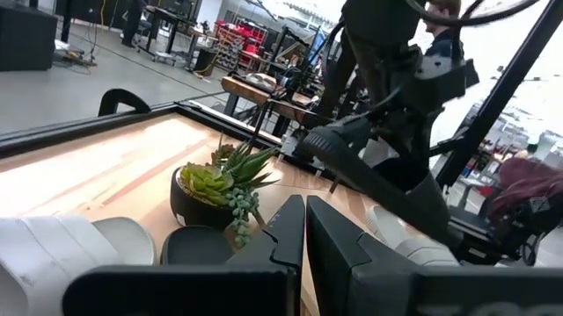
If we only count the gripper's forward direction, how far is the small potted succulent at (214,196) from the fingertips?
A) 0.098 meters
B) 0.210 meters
B) 0.210 meters
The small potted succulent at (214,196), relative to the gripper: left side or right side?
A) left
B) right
A) left
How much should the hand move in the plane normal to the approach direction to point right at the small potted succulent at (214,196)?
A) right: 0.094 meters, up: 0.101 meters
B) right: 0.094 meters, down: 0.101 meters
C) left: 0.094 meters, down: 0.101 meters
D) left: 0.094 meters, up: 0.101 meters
C) left: 0.094 meters, down: 0.101 meters
